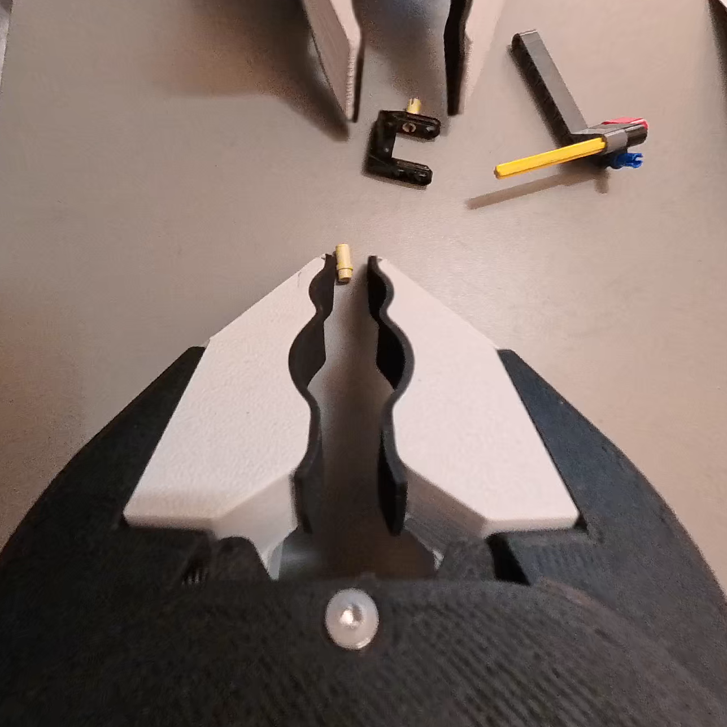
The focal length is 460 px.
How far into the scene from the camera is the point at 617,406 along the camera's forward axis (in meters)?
0.156

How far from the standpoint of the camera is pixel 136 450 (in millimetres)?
74

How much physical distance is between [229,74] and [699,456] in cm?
21.2

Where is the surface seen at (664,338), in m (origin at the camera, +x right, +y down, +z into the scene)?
(0.104, -0.010, 0.161)

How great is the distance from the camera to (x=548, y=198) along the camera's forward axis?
0.165 m

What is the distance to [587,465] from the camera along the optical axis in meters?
0.075

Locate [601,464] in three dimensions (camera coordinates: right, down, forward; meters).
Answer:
(0.037, 0.015, 0.075)

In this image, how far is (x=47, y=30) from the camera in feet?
0.504

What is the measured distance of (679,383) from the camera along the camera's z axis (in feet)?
0.523

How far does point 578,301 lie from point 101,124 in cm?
18.2

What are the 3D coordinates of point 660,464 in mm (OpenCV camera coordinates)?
(95, 30, 155)

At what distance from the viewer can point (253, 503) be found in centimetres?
6.9

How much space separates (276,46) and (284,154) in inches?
1.92

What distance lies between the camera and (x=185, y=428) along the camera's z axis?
78 millimetres

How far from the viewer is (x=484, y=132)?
0.166 meters
